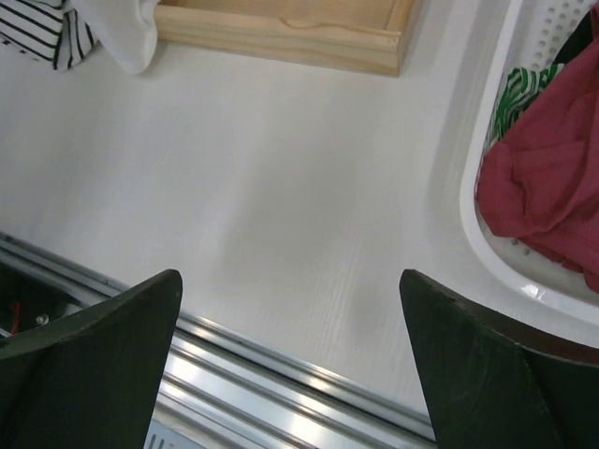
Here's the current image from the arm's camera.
Prompt: Could you tell me how far apart the spot at <366, 248> and the spot at <332, 143> really are?
Response: 118 millimeters

Prompt: What's the depth to the spot at <221, 33>?
Response: 410 millimeters

Prompt: How far is the spot at <275, 62> located from the spot at <177, 252>?
Response: 249 millimeters

